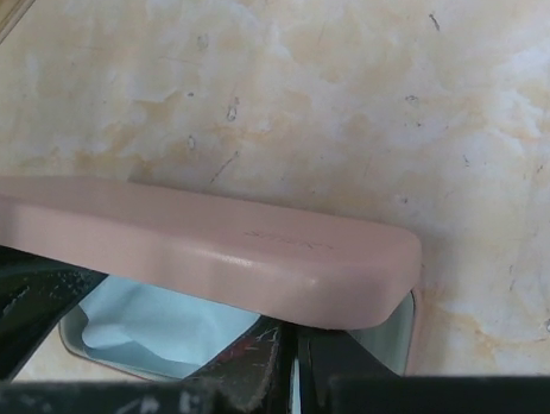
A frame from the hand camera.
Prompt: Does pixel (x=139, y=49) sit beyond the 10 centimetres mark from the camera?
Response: Yes

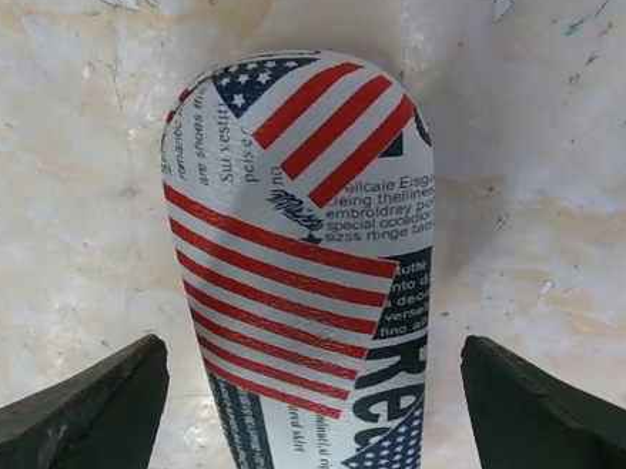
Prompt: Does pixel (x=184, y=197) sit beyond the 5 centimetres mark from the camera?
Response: Yes

